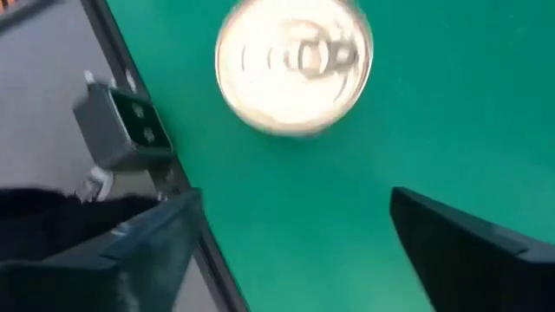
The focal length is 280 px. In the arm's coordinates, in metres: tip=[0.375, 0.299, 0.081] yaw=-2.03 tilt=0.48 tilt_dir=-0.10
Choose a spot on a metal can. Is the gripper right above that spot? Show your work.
Metal can: at (293, 64)
Spot straight below the gripper: (315, 193)
Error right in the image ≈ -0.010 m
Error up in the image ≈ 0.075 m
Image right, in the arm's axes = (cos(yaw), sin(yaw)) = (cos(-2.03), sin(-2.03)) = (-0.443, -0.896)
Image up, in the arm's axes = (-sin(yaw), cos(yaw)) = (0.896, -0.443)
Move = error right * image right + error up * image up = -0.010 * (-0.443, -0.896) + 0.075 * (0.896, -0.443) = (0.072, -0.024) m
New position = tip + move = (0.375, 0.299) + (0.072, -0.024) = (0.447, 0.275) m
Distance to move = sqrt(0.072^2 + (-0.024)^2) = 0.076 m
Lined up (within 0.02 m)? 0.076 >= 0.02, so no
